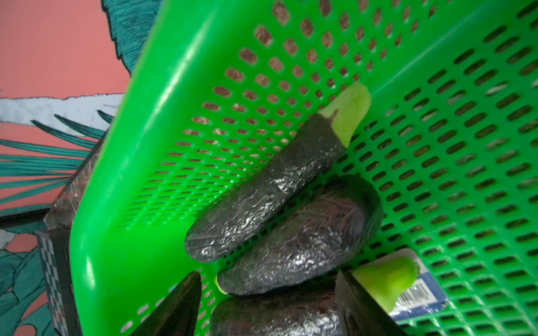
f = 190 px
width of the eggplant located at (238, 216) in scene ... 0.025 meters
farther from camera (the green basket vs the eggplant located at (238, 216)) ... The eggplant
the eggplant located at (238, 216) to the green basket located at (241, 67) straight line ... 0.088 meters
